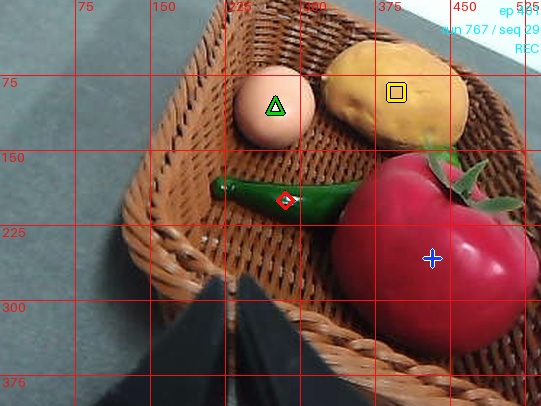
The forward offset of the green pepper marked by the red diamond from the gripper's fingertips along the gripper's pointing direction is 17 centimetres.
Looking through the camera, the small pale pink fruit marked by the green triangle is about 34 centimetres away.
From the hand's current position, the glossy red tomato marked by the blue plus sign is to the right.
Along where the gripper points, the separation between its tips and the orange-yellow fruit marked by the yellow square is 26 centimetres.
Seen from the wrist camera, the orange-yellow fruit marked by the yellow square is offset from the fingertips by 9 centimetres right.
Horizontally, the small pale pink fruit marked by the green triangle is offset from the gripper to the right.
